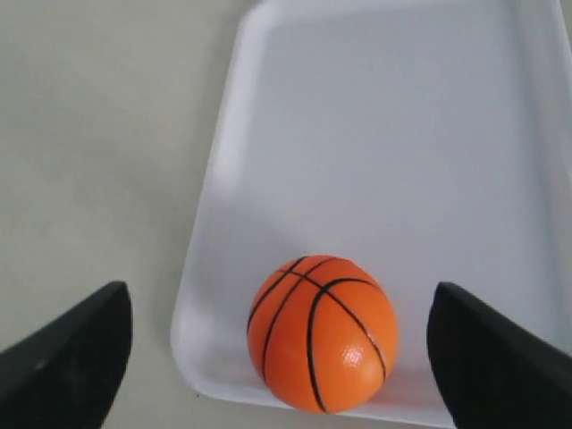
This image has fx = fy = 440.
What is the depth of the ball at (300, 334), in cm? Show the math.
True size ≈ 5.4 cm
Edges: (247, 334), (397, 334)
Apparent size = 397 − 247 = 150 px
Distance = focal length × true size / apparent size = 440 × 5.4 / 150 = 15.8 cm
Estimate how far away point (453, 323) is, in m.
0.10
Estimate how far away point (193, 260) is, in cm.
24.1
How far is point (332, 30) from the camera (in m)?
0.30
